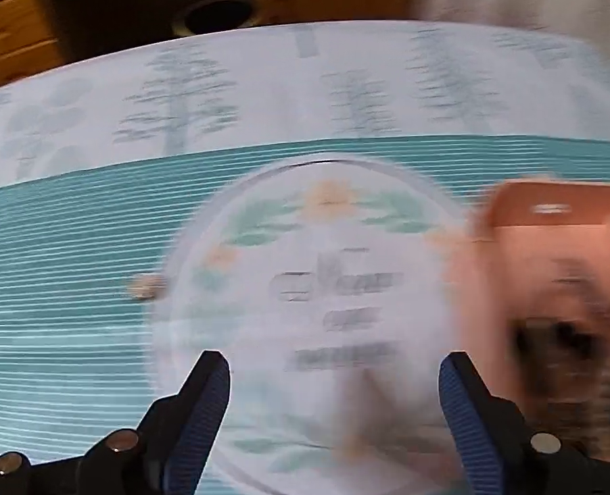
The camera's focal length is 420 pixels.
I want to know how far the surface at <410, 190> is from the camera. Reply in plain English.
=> Close to 24.5 cm.
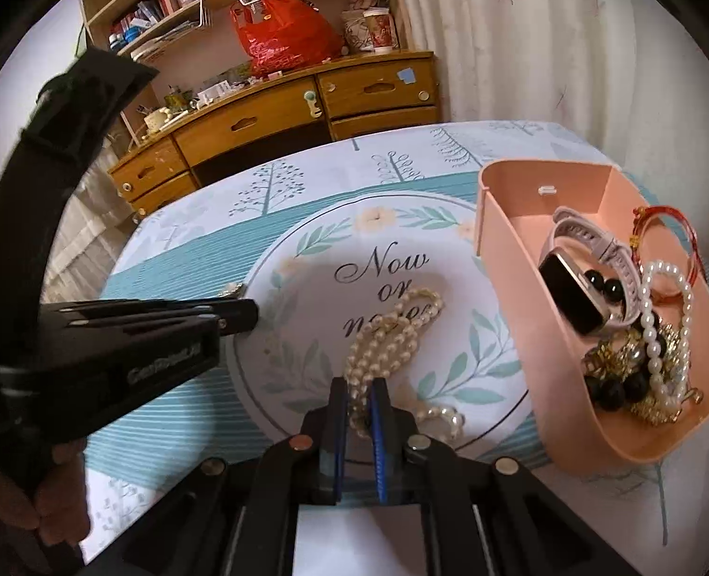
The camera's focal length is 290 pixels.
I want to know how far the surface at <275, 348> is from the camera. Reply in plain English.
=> Close to 15.7 cm.
